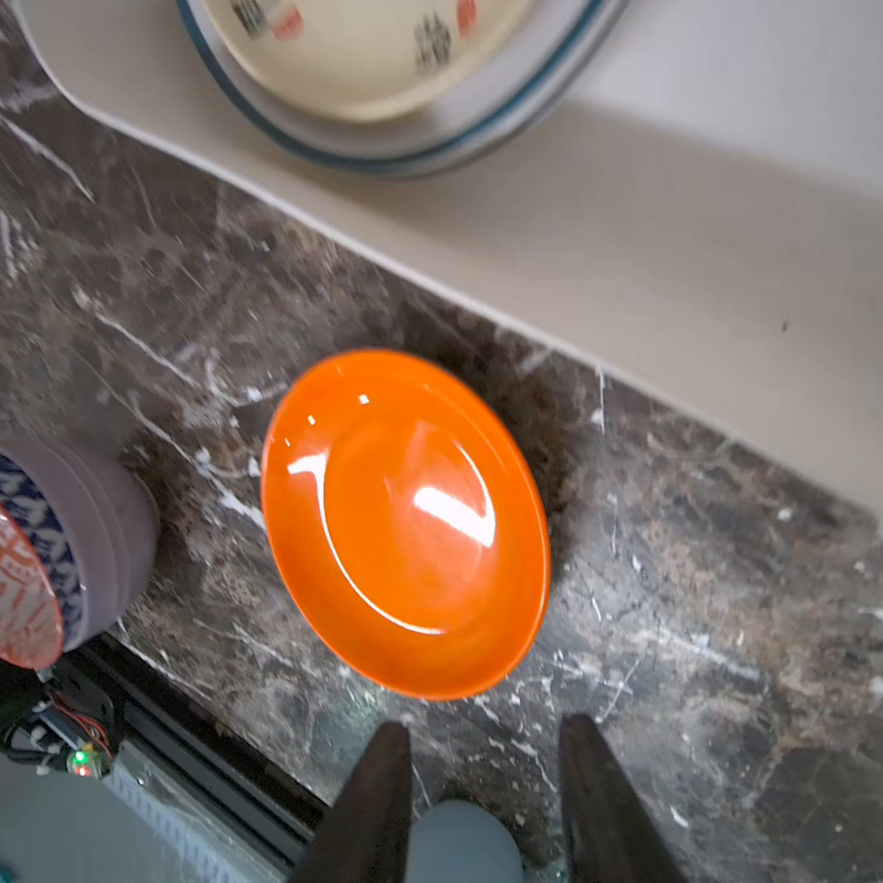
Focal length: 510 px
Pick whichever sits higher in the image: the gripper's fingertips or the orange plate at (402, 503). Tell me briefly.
The orange plate at (402, 503) is higher in the image.
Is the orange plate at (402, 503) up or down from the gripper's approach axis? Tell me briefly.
You'd move down.
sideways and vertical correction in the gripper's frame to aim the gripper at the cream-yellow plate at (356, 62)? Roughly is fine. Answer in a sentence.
The gripper should go 0.04 m to the left and 0.12 m up.
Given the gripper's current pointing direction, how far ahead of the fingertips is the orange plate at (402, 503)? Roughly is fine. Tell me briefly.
0.15 m forward.
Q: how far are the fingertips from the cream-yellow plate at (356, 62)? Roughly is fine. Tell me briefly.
0.19 m.
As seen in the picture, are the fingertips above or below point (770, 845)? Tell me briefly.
In the picture, the fingertips are above point (770, 845).
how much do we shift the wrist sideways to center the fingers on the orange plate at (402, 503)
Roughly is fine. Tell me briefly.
About 0.04 m to the left.
